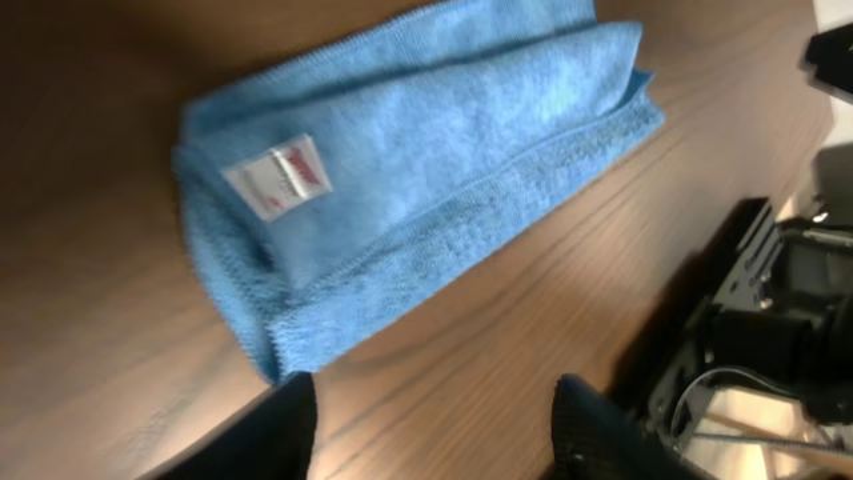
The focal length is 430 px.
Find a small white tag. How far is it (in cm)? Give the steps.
Location: (276, 180)
Edges: (265, 152), (291, 206)
Size in the image = sqrt((291 - 265)**2 + (206 - 152)**2) = 60 px
Physical size ~ 2.1 cm
Depth = focal length * physical size / size in the image = 430 * 2.1 / 60 = 15.1 cm
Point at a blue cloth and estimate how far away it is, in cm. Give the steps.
Location: (472, 107)
Edges: (347, 40), (486, 256)
Size in the image = sqrt((486 - 347)**2 + (256 - 40)**2) = 257 px
Physical size ~ 12.4 cm
Depth = focal length * physical size / size in the image = 430 * 12.4 / 257 = 20.7 cm
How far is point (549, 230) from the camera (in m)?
0.280
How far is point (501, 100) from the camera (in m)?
0.228
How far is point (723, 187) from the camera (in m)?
0.428
